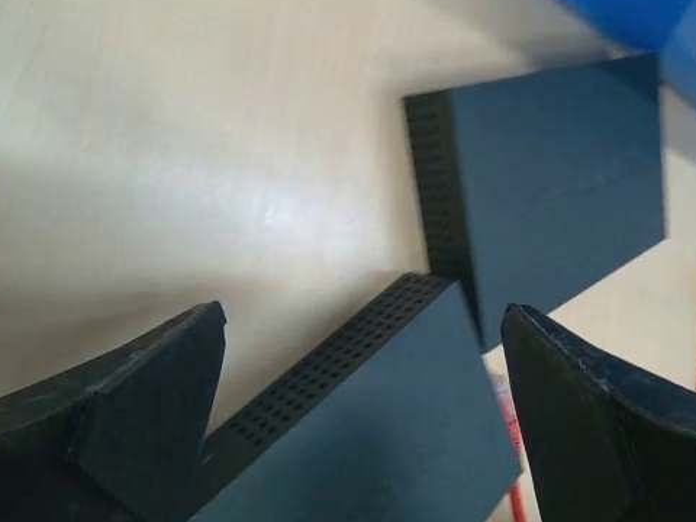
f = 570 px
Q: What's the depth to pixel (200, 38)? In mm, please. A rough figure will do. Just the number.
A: 159
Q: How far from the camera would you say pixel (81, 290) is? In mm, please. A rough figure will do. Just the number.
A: 148
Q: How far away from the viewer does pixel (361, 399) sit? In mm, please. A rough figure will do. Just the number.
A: 176
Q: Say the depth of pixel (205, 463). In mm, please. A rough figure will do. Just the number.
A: 162
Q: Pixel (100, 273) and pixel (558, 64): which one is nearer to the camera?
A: pixel (100, 273)
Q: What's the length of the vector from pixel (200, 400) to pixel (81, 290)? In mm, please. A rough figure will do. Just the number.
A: 45
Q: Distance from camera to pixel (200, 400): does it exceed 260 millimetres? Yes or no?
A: No
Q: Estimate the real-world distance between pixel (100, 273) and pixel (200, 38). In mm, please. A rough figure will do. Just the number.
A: 70
